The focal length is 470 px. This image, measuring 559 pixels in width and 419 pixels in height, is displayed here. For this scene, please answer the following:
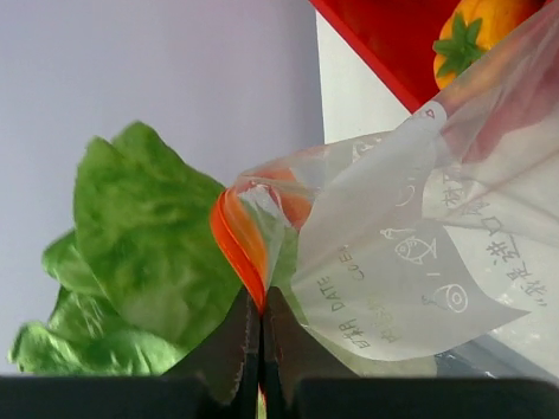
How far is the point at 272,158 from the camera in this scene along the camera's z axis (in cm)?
69.1

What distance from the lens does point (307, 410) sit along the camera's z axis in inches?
1.28

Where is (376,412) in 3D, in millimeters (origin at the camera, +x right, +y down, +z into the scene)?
(7, 14, 32)

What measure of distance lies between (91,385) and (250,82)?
2.112 ft

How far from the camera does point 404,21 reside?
0.408m

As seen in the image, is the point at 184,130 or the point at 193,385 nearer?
the point at 193,385

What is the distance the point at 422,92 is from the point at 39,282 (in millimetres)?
525

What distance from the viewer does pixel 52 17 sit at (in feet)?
1.753

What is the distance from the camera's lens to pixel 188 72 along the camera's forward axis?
0.611 m

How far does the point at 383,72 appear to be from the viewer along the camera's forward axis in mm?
380

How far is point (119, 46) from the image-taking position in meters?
0.570

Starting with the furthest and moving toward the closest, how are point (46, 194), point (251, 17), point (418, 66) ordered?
point (251, 17)
point (46, 194)
point (418, 66)

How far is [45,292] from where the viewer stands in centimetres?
60.7

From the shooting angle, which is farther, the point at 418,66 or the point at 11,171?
the point at 11,171

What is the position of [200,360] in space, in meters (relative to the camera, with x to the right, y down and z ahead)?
(-0.015, 0.028, 0.085)

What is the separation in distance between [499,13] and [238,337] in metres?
0.277

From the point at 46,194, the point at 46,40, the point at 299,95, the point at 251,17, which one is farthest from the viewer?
the point at 299,95

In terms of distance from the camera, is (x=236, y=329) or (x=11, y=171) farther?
(x=11, y=171)

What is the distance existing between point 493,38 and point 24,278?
587 millimetres

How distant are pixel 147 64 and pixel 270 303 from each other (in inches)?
21.09

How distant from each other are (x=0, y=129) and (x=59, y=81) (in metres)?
0.090

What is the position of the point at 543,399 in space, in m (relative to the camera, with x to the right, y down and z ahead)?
(0.019, 0.014, 0.033)

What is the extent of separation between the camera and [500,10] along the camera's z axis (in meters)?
0.286
